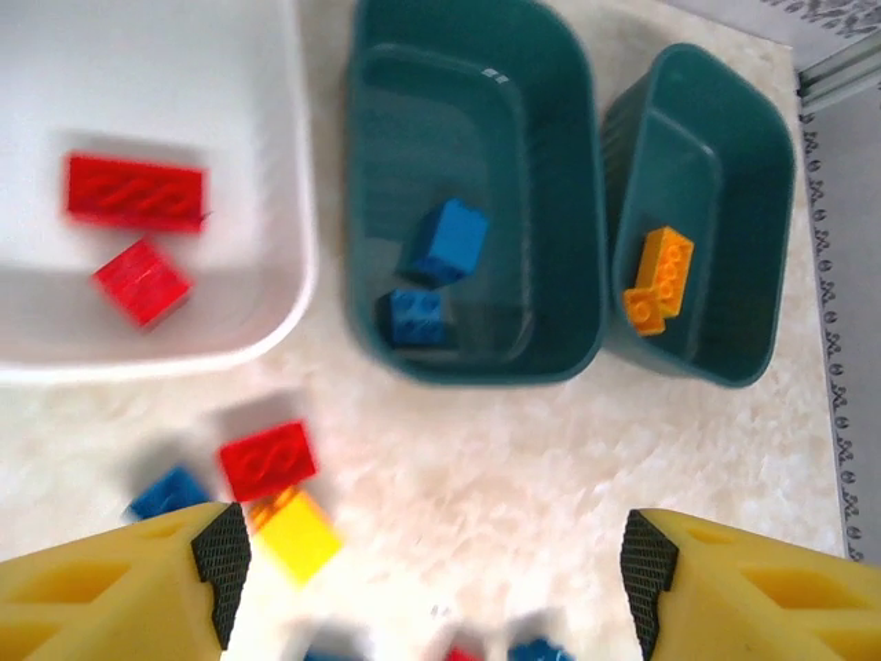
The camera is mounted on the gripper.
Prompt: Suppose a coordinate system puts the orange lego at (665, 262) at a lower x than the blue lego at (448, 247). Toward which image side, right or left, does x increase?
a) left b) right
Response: a)

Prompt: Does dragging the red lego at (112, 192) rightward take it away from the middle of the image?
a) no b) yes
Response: a)

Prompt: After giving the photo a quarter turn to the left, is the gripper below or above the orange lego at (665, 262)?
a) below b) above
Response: a)

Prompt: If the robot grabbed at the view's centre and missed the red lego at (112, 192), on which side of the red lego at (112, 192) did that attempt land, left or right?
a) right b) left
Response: a)

